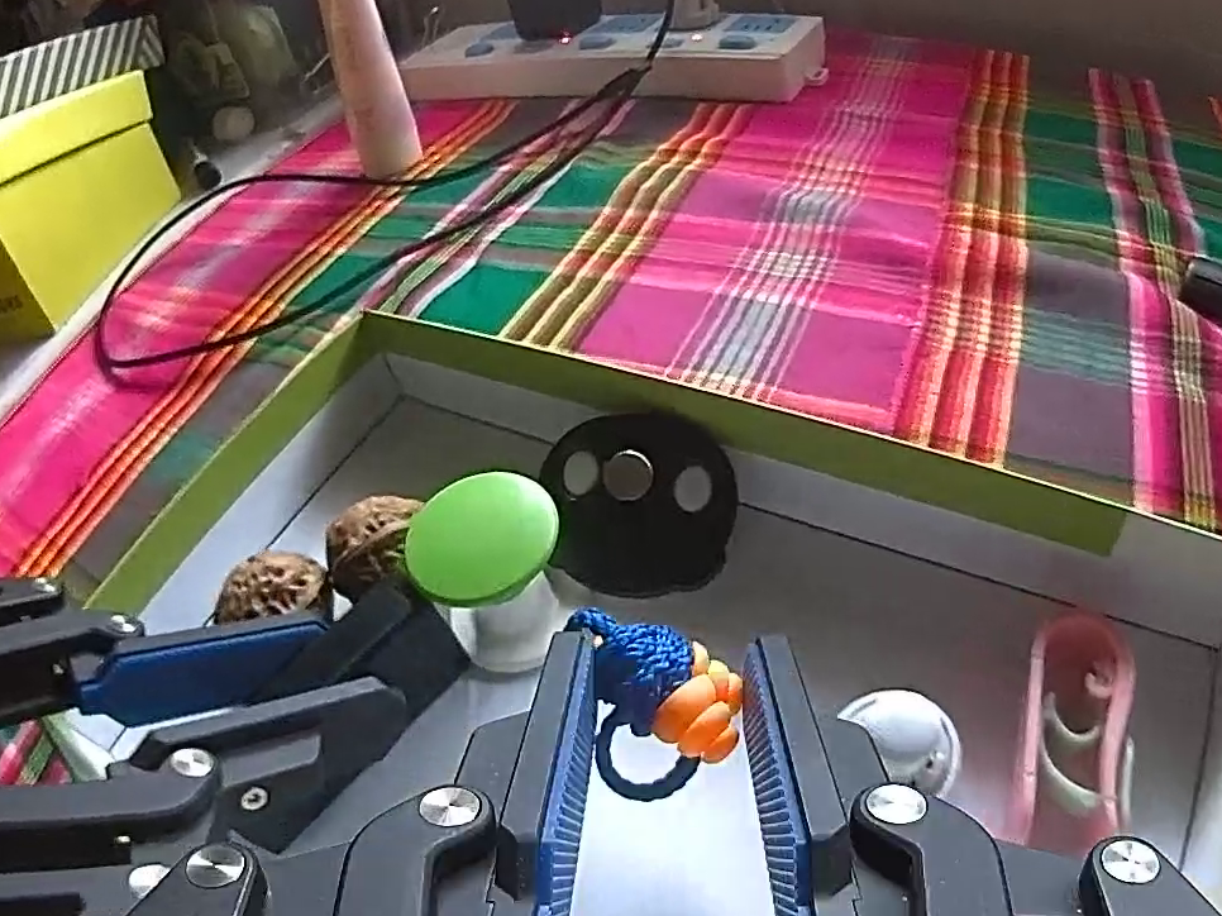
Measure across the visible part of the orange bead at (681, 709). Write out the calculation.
Real size ~ 1.2 cm
Edge pixels: (657, 737), (710, 677)
Size in pixels = sqrt((710 - 657)**2 + (737 - 677)**2) = 80 px
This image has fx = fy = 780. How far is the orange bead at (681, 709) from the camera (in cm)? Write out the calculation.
Depth = focal length * real size / size in pixels = 780 * 1.2 / 80 = 11.7 cm
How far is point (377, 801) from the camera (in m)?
0.148
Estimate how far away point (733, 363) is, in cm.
22.3
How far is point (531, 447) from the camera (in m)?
0.209
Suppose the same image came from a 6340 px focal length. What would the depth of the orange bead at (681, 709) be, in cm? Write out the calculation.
Depth = focal length * real size / size in pixels = 6340 * 1.2 / 80 = 95.1 cm
